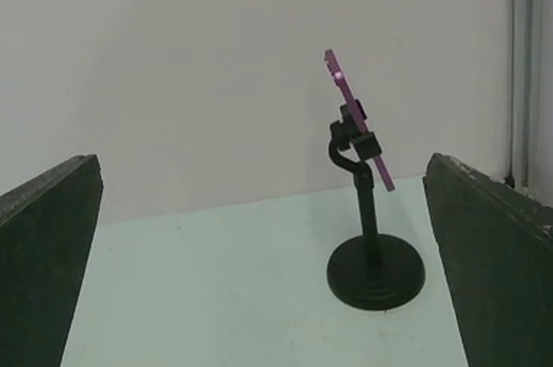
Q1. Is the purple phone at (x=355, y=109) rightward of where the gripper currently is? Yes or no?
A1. yes

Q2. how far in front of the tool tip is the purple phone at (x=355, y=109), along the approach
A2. 247 mm

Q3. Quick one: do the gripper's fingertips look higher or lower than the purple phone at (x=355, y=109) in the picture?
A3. lower

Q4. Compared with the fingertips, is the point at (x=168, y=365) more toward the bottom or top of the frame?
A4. bottom

